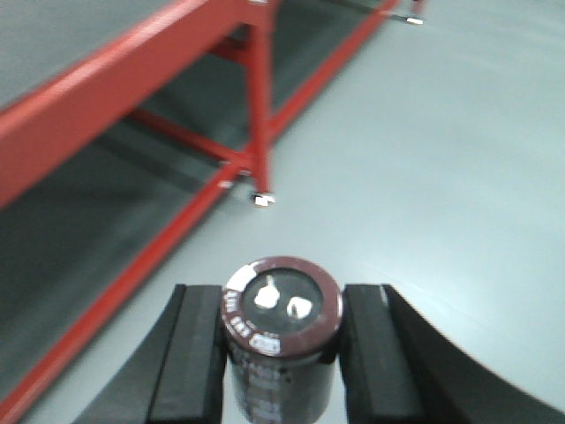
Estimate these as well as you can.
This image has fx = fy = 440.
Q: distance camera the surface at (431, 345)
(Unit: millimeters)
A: ~92 millimeters.
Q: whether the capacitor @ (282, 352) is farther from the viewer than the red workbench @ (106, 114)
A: No.
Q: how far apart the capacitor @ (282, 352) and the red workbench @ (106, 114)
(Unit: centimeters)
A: ~64.1 centimeters.
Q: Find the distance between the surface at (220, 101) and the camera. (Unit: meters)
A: ~1.799 meters.
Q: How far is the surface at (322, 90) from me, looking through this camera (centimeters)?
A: ~184.3 centimeters.
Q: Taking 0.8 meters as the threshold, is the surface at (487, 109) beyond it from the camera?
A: Yes.
